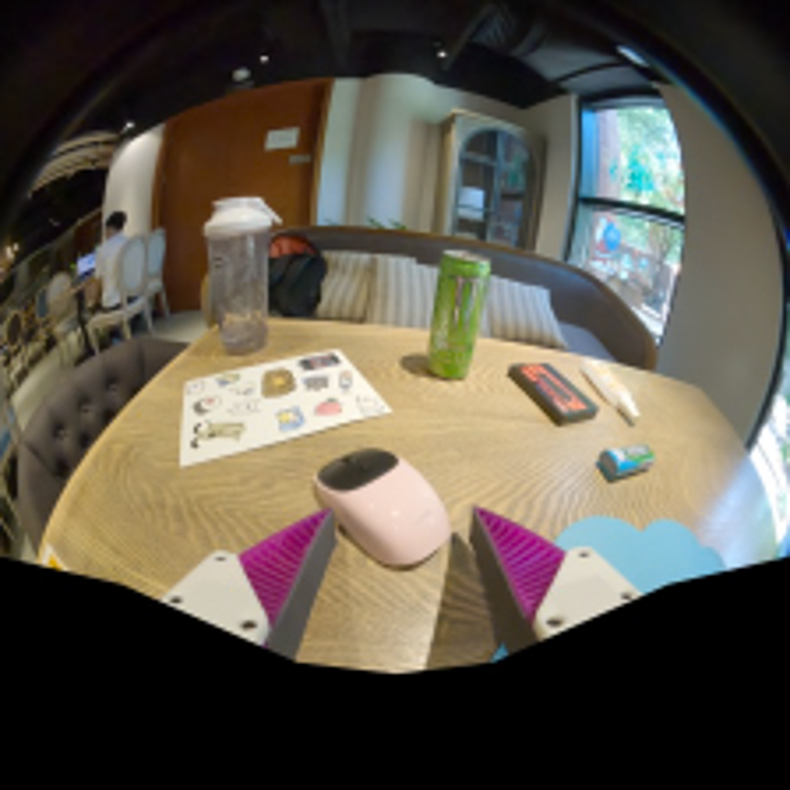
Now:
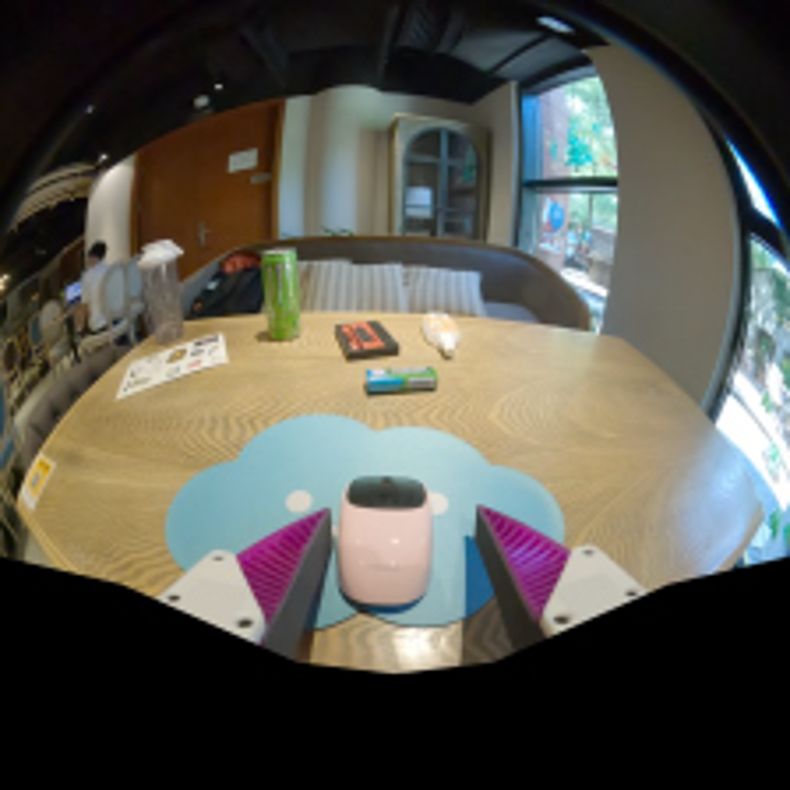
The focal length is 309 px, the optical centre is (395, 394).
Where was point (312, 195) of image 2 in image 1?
[355, 183]
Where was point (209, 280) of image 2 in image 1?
hidden
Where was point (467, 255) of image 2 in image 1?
[536, 269]
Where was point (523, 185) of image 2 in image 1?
[579, 200]
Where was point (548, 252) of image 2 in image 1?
[600, 271]
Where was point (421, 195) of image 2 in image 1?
[474, 196]
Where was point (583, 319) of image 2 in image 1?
[651, 353]
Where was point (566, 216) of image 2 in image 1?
[621, 239]
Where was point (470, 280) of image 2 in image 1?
[543, 297]
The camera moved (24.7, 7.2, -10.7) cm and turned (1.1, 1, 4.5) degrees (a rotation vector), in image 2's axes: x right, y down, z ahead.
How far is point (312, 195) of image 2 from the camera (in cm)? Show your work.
In image 1: (355, 183)
Lens distortion: too large to triangulate
Depth ≈ 234.2 cm
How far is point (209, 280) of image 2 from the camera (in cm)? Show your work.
In image 1: hidden, so can't triangulate
Depth ≈ 129.3 cm
